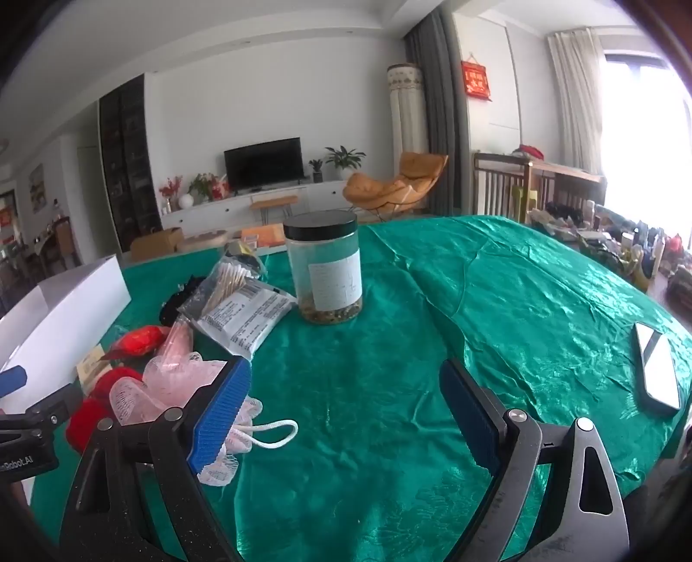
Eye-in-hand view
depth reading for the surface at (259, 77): 2.4 m.
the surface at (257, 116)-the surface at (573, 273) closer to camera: The surface at (573, 273).
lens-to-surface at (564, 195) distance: 2.3 m.
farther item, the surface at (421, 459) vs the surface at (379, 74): The surface at (379, 74).
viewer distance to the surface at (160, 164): 2.5 m.
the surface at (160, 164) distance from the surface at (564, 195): 5.0 m.
